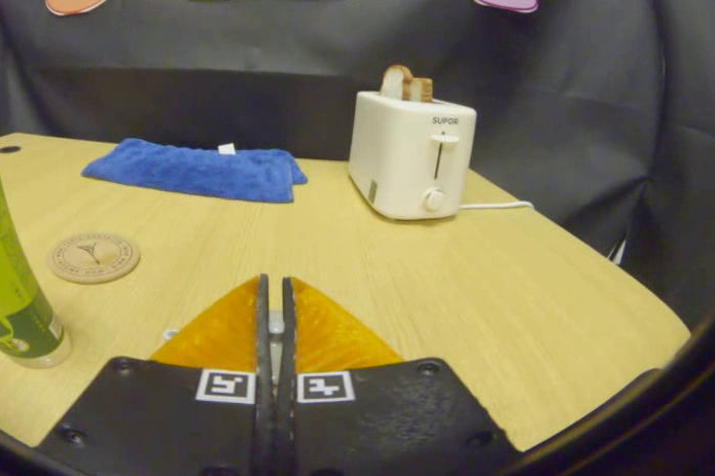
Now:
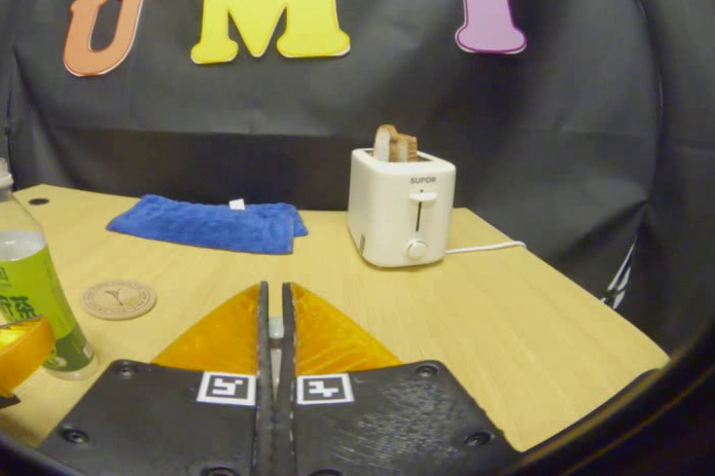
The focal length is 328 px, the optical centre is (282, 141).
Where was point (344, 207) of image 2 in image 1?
[344, 156]
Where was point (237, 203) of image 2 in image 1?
[227, 147]
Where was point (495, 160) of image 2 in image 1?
[500, 120]
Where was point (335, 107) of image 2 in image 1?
[340, 48]
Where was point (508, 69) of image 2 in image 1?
[518, 30]
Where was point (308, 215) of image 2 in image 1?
[305, 163]
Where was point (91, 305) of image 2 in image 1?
[60, 265]
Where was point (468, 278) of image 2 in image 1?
[486, 234]
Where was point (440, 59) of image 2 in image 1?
[451, 10]
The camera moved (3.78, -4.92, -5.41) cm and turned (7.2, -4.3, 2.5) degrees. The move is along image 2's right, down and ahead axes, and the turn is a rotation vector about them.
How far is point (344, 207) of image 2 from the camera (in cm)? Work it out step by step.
In image 1: (344, 156)
Lens distortion: too large to triangulate
Depth by eye ≈ 69.3 cm
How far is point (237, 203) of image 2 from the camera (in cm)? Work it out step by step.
In image 1: (227, 147)
Lens distortion: too large to triangulate
Depth by eye ≈ 71.7 cm
